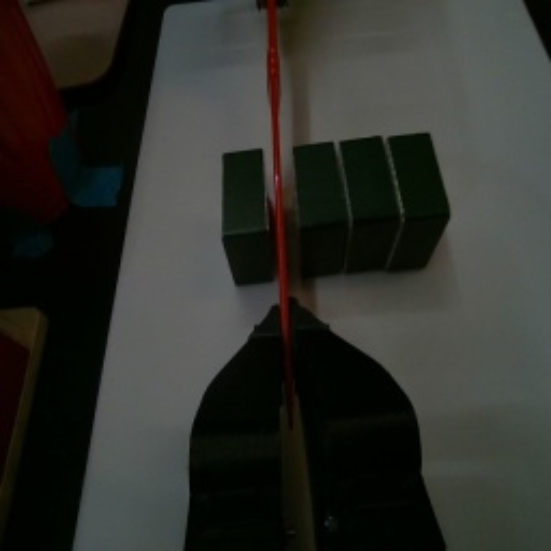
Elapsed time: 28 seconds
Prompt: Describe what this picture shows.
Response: A dark gripper with a thin red strip between its jaws is held over a white surface where four dark green blocks stand in a row.

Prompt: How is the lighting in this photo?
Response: Dim and rather dark

Prompt: Depth to the spot at pixel (433, 214), please. Answer in inches. Round it.
Response: Looking through the camera, the spot at pixel (433, 214) is about 6 inches away.

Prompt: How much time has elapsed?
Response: 28 seconds have elapsed.

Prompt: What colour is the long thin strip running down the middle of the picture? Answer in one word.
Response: Red

